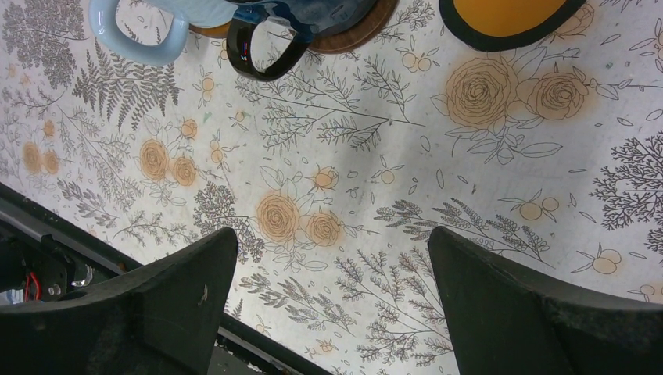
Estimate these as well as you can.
The light-blue cup located at (137,52): still ahead of the fingertips after they advance 100 millimetres in the direction they face? (Y/N)
Answer:
Y
The orange smiley coaster located at (498,25): left or right of the hand?
Answer:
right
How far left or right of the fingertips is the light-blue cup located at (137,52) (millimetres)?
Answer:
left: 135
After a 200 millimetres push forward along its pointing axis, is the end effector still shy of the orange smiley coaster located at (498,25)? (Y/N)
Answer:
N
